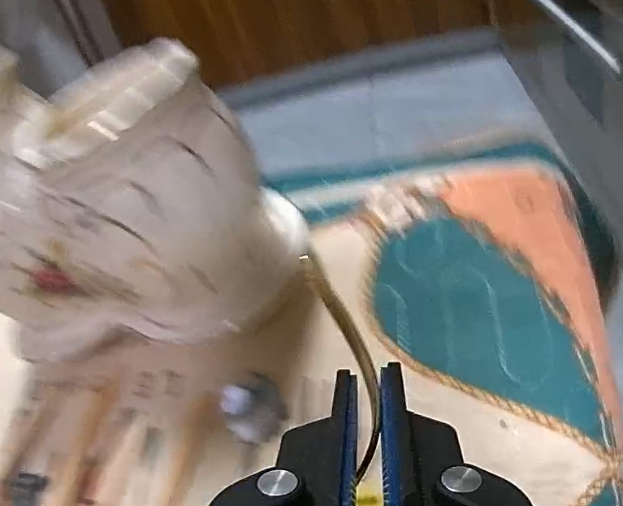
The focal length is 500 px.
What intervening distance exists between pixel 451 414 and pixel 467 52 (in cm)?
155.2

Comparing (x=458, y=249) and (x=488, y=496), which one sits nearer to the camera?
(x=488, y=496)

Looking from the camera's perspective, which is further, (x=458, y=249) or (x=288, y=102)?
(x=288, y=102)

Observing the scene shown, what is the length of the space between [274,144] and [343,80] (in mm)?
354

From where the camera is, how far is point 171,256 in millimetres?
182

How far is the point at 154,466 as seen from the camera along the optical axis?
0.19m

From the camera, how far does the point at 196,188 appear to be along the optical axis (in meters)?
0.18

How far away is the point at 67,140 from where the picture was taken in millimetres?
154

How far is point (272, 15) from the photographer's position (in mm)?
1448

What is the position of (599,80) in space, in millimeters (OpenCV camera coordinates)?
(443, -275, 657)

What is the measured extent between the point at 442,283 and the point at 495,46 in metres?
1.50

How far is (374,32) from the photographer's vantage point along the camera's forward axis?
1462mm

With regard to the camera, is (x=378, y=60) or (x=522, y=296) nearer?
(x=522, y=296)

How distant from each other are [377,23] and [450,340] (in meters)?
1.47

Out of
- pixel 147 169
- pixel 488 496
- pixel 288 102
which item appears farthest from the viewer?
pixel 288 102

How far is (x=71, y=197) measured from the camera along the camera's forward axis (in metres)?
0.17

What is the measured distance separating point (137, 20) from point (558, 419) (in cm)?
170.6

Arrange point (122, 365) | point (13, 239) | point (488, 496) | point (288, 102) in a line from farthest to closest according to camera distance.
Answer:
point (288, 102), point (122, 365), point (13, 239), point (488, 496)

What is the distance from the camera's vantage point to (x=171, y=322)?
8.31 inches

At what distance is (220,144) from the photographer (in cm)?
18.4

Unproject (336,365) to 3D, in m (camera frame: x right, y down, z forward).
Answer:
(0.010, 0.046, 0.200)

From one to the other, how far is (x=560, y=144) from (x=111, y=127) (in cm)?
106.7

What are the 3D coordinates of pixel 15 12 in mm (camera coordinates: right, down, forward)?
(-669, -524, 874)
